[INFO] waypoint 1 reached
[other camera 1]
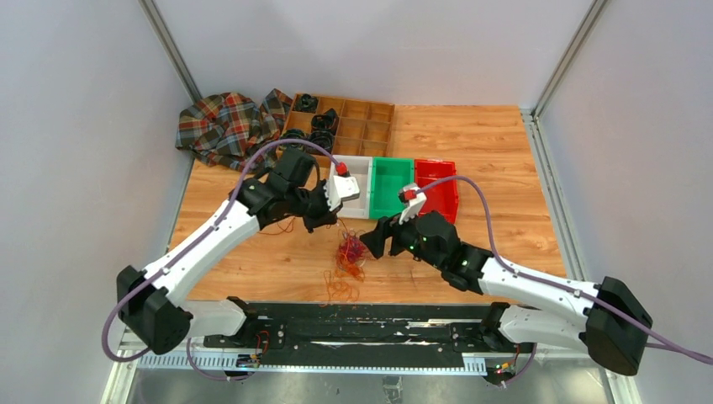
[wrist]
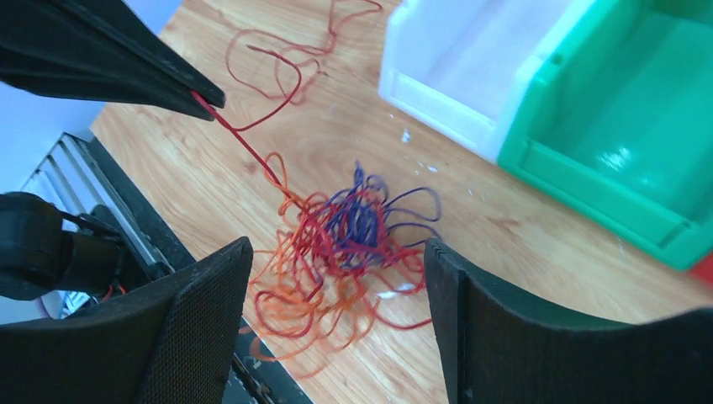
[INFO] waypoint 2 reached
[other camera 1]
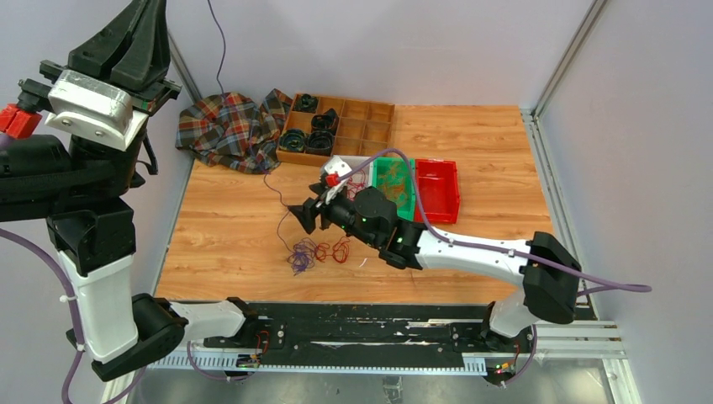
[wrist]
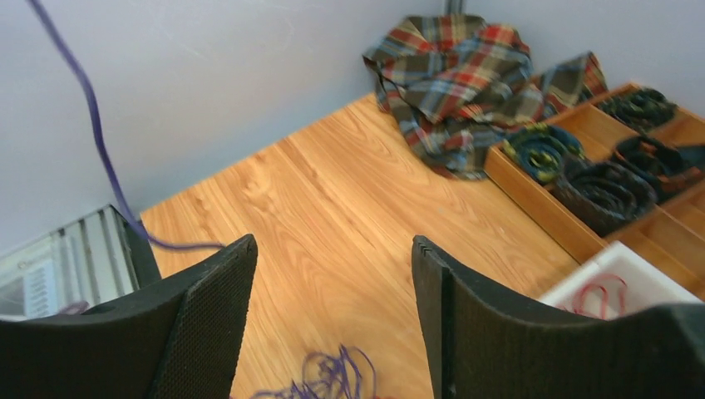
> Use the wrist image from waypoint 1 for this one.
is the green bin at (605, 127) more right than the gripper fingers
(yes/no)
yes
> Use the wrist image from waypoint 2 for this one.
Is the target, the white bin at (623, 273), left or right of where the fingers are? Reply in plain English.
Hmm, right.
